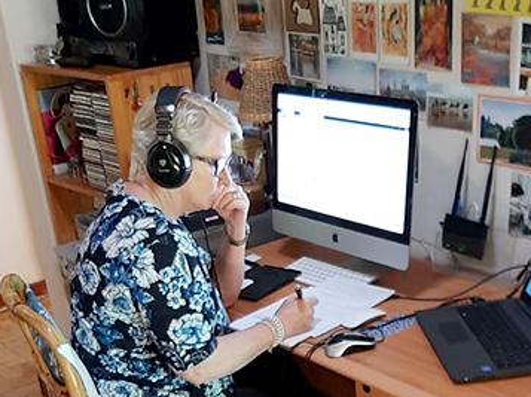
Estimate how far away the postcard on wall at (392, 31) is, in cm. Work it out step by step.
Edges: (395, 0), (395, 59)
Real span ≈ 14.8 cm
Span in the image = 59 - 0 = 59 px
Focal length ≈ 880 px
Distance = focal length * real span / span in the image = 880 * 14.8 / 59 = 220.7 cm
